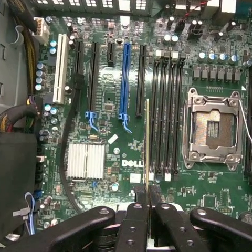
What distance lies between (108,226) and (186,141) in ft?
0.610

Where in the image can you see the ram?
(147, 142)

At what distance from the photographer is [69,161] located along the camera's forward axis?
0.840 feet

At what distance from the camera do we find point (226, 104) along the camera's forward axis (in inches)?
10.25

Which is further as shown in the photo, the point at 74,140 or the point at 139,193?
the point at 74,140

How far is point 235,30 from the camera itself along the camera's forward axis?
0.269m

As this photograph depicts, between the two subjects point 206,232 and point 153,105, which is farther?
point 153,105

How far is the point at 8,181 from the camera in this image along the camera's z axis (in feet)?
0.621

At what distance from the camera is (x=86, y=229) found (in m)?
0.089

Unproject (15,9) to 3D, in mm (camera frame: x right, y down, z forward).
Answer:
(-110, -115, 206)

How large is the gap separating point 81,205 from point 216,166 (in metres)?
0.179

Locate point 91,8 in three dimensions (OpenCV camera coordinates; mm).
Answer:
(-44, -150, 264)

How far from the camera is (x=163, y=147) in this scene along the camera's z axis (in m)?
0.259

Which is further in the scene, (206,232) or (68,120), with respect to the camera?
(68,120)

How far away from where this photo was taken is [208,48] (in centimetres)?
26.8

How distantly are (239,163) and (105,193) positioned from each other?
6.91 inches

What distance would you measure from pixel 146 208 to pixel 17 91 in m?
0.210

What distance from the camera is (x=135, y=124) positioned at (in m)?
0.265

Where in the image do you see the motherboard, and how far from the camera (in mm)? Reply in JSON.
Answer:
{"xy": [116, 94], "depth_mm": 267}

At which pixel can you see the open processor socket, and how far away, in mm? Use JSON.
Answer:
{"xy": [215, 128], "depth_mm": 261}
